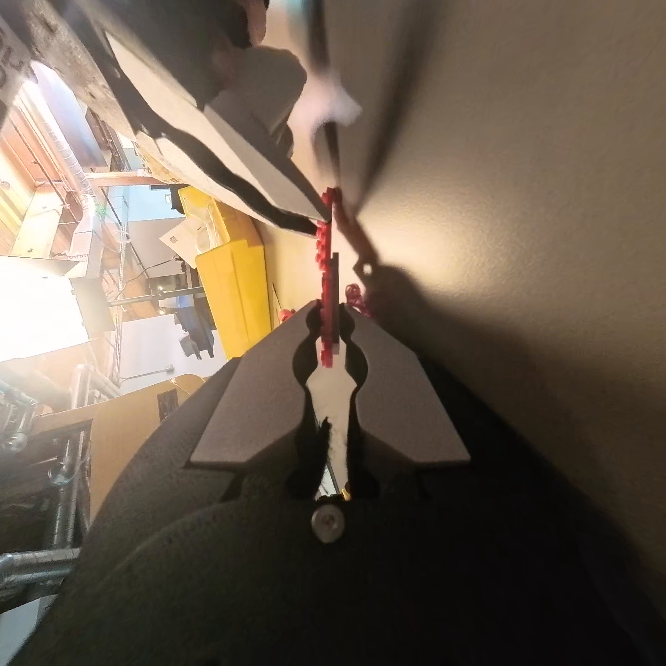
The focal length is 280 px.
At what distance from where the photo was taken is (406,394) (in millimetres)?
82

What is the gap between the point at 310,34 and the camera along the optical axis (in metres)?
0.14

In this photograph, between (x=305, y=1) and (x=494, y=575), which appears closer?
(x=494, y=575)

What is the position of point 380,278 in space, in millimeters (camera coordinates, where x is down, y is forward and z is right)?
(-24, 123, 21)

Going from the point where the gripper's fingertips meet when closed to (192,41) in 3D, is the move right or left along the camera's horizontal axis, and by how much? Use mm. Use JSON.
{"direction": "left", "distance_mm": 52}

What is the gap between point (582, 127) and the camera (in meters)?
0.05

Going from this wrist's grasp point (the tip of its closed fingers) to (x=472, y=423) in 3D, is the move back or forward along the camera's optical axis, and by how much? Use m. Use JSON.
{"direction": "back", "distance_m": 0.079}

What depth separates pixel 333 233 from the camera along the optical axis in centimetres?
16.2

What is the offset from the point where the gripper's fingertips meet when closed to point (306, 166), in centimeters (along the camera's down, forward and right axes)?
(-9.3, 3.0, -1.7)

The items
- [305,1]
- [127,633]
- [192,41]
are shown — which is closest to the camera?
[127,633]

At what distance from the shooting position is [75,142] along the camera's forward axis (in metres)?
4.65

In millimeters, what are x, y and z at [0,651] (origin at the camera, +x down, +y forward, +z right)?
(2040, 1789, -2127)

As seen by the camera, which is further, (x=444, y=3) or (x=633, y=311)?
(x=444, y=3)

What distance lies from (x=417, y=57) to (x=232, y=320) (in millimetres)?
489

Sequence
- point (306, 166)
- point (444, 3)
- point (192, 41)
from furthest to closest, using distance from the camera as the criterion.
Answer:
point (306, 166), point (192, 41), point (444, 3)

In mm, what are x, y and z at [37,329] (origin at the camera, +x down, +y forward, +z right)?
(-9, 745, -788)

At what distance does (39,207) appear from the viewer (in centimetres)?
441.5

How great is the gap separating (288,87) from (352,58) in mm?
34

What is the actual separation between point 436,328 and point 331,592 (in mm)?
74

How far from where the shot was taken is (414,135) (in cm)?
8.5

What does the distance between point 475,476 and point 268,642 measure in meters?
0.05

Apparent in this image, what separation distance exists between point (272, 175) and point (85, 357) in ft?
15.82

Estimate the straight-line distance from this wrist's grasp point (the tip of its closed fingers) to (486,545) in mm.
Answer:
119

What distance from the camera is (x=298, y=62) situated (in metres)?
0.13

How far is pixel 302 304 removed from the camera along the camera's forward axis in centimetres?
27.1

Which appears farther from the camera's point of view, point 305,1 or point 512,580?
point 305,1
